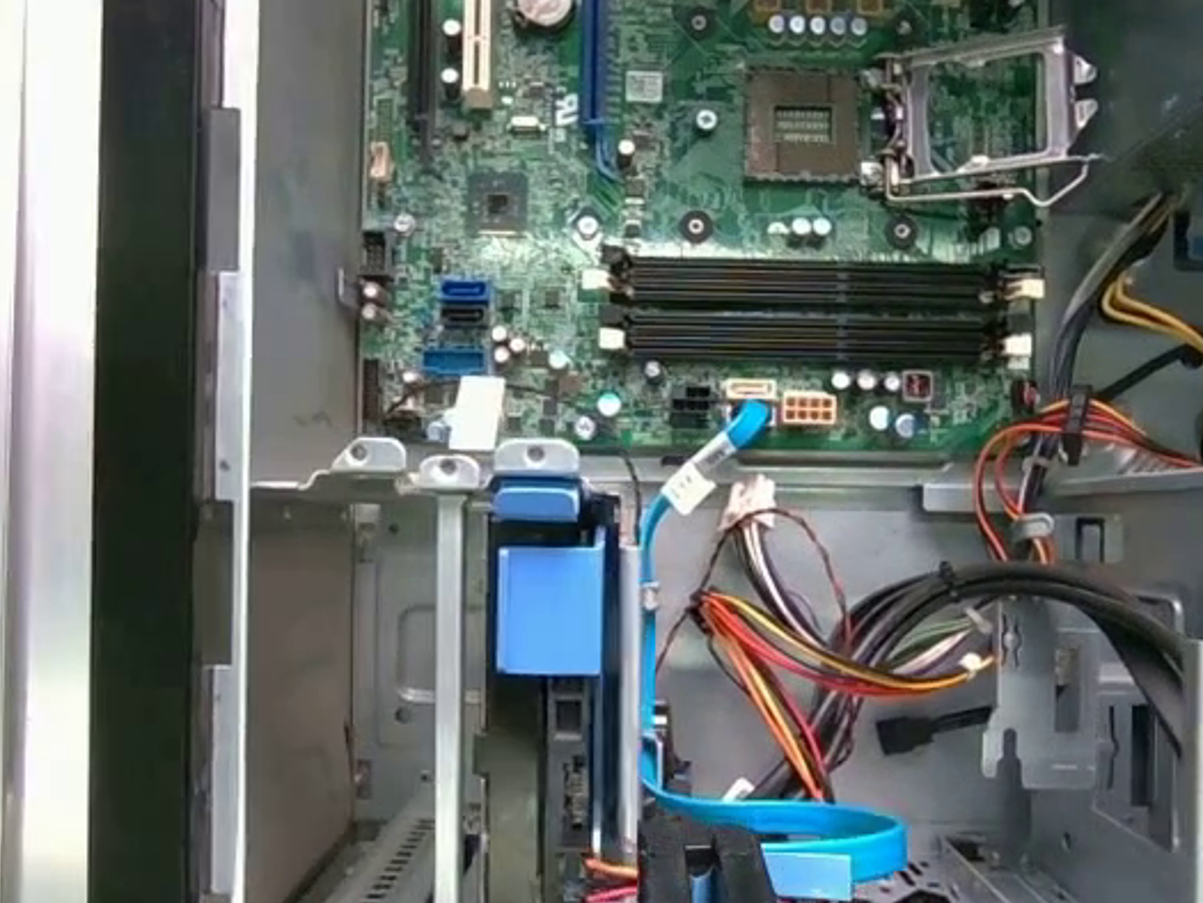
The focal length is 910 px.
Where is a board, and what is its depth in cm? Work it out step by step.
Pixel: (507, 195)
Endpoints: (366, 200), (1028, 206)
Size in pixels = √((1028 − 366)² + (206 − 200)²) = 662 px
Physical size ≈ 24.0 cm
Distance from the camera = focal length × physical size ÷ size in pixels = 910 × 24.0 ÷ 662 = 33.0 cm
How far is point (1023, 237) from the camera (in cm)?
32.8
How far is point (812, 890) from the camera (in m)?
0.152
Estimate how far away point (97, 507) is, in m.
0.169
